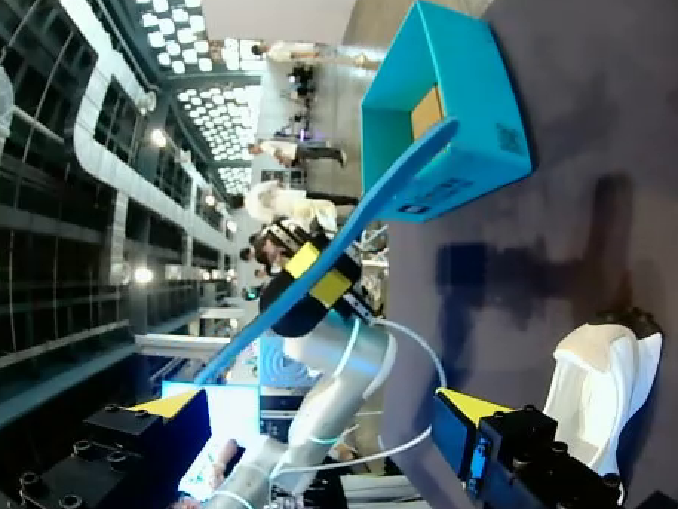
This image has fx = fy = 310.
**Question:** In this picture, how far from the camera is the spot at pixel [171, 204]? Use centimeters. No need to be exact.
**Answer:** about 668 centimeters

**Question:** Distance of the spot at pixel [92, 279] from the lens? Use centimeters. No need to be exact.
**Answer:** about 455 centimeters

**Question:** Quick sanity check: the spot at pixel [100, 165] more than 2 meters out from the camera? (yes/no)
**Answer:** yes

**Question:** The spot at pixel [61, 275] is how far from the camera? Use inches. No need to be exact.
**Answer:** about 144 inches

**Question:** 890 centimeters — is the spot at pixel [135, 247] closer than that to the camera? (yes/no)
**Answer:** yes

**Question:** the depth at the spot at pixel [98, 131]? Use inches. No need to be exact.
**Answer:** about 162 inches

